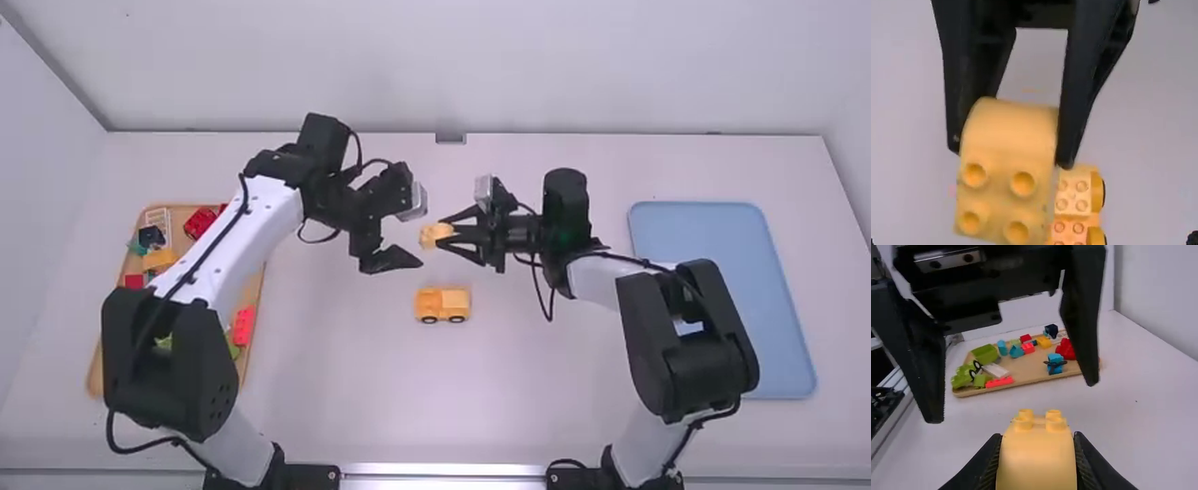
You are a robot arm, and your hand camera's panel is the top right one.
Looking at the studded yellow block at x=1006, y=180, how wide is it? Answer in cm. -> approx. 3.1cm
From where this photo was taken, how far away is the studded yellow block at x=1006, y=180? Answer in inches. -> approx. 4.0in
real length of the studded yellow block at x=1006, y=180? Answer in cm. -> approx. 4.8cm
